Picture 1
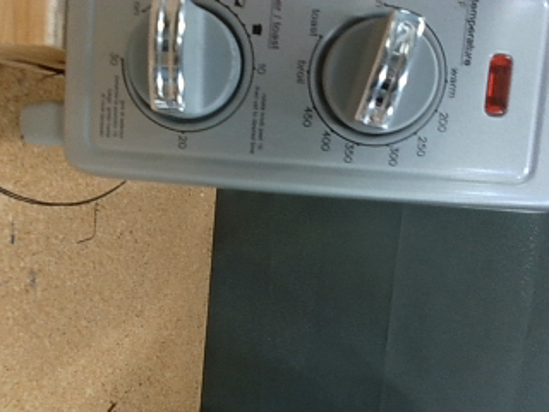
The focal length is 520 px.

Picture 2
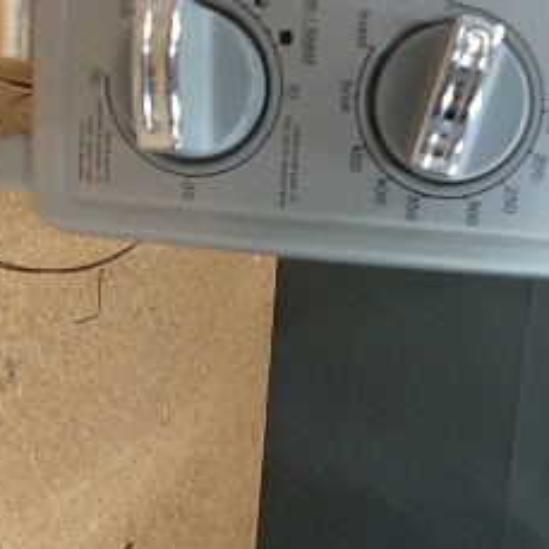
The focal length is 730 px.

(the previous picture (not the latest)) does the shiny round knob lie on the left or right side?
right

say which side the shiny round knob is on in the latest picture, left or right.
right

